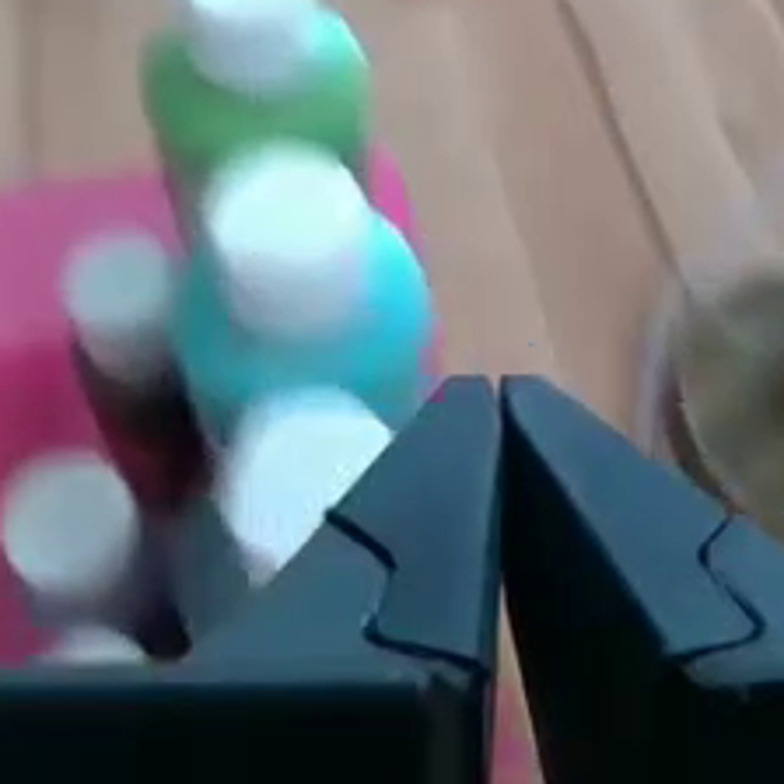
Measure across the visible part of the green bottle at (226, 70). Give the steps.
Real span: about 4.6 cm
Edge pixels: (145, 94), (350, 34)
Apparent span = sqrt((350 - 145)^2 + (94 - 34)^2) = 214 px
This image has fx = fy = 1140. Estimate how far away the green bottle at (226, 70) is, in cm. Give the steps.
Distance = focal length * real span / apparent span = 1140 * 4.6 / 214 = 24.5 cm
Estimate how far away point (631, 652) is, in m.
0.065
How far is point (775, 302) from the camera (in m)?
0.359
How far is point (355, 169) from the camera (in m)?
0.263
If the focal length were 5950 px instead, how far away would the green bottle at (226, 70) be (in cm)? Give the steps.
Distance = focal length * real span / apparent span = 5950 * 4.6 / 214 = 127.9 cm
